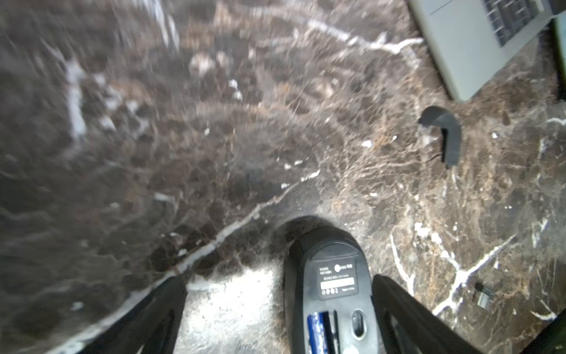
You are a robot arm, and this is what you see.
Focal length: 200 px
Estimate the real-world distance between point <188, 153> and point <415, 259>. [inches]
around 8.0 inches
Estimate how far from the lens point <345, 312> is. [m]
around 0.115 metres
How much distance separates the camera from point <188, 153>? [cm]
around 12.1 centimetres
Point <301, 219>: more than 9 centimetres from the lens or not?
yes
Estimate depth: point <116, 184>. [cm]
around 10.9 centimetres
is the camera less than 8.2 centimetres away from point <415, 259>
no
